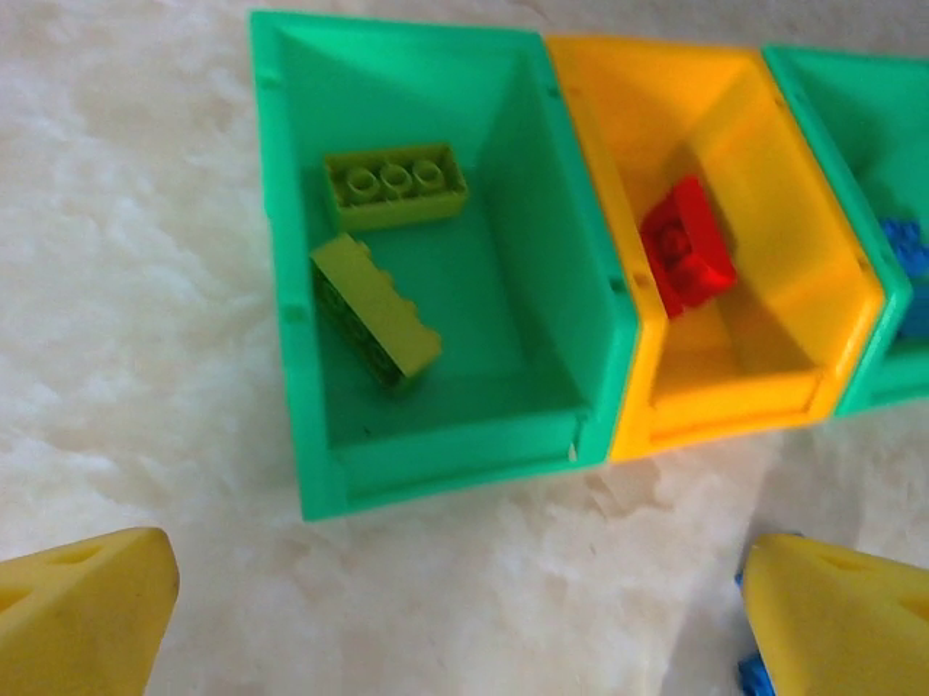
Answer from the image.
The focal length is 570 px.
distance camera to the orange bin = 28 cm
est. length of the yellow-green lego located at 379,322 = 7 cm
